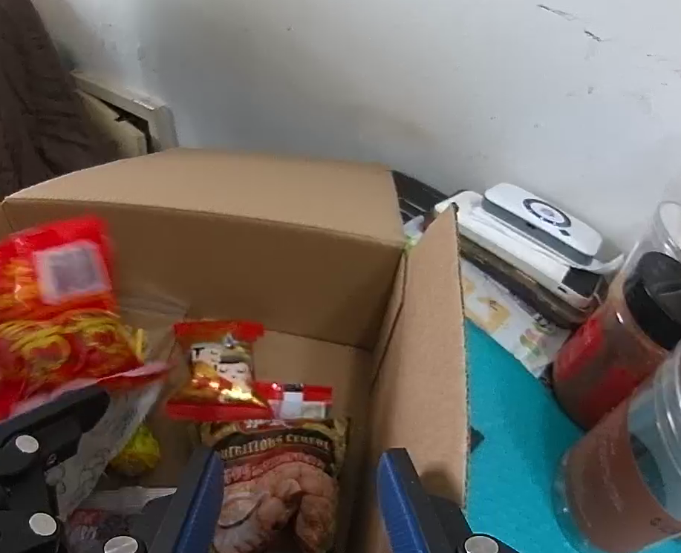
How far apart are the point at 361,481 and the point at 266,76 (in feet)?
1.479

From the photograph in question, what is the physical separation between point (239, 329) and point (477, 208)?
19.6cm

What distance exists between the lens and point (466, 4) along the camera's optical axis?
0.995 ft

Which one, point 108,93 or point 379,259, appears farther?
point 108,93

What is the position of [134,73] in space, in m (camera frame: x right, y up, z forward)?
(-0.340, 0.361, 0.676)

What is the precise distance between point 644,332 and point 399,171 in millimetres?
294

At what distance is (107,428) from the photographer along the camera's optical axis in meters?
0.167

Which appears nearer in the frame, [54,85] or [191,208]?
[191,208]

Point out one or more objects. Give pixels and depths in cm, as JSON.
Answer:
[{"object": "teal mat", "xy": [504, 425], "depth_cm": 24.4}, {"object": "brown cereal bag", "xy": [281, 492], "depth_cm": 14.1}, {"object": "open cardboard box", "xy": [200, 232], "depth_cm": 21.8}]

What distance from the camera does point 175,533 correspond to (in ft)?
0.243

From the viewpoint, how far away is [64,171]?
0.613 meters

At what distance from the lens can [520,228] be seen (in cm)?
31.4

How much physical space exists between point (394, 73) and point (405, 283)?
0.267 meters

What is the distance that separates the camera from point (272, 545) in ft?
0.449

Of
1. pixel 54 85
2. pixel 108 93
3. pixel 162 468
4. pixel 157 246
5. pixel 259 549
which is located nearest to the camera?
pixel 259 549

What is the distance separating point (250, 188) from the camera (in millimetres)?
260

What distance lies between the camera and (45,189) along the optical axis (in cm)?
22.9

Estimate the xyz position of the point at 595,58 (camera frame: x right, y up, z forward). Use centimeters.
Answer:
(18.1, 15.9, 26.0)
